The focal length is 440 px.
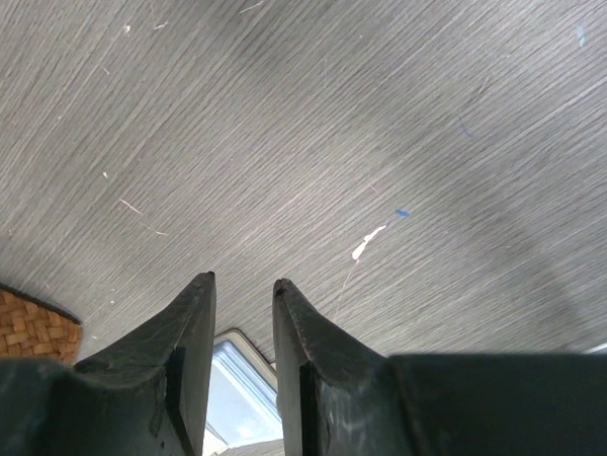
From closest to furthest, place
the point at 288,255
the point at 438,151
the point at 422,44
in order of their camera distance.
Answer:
the point at 422,44 → the point at 438,151 → the point at 288,255

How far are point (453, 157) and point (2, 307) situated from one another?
31.4cm

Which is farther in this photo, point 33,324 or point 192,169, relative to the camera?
point 33,324

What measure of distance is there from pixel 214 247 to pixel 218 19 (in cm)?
13.6

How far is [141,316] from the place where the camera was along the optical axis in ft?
1.04

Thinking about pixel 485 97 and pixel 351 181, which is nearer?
pixel 485 97

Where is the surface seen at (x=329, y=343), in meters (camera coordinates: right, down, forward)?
(0.005, 0.023, 0.087)

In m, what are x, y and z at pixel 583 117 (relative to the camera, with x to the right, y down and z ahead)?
(0.136, -0.054, 0.231)

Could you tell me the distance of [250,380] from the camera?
0.33 metres

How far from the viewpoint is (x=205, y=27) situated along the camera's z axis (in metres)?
0.22

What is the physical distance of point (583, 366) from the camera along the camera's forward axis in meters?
0.04

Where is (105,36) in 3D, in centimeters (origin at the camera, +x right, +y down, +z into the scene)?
(-10.4, -10.1, 21.9)

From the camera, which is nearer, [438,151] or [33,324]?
[438,151]

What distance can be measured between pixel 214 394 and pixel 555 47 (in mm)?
305

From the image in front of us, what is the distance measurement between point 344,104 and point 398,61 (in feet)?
0.11

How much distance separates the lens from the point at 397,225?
0.27 metres

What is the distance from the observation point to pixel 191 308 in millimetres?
104

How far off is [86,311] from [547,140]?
319mm

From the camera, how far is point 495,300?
28.9 cm

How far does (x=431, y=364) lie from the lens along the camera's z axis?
35 mm

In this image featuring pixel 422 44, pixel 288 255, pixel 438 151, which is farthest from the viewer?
pixel 288 255

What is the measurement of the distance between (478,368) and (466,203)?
0.777 ft

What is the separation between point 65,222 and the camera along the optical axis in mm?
278
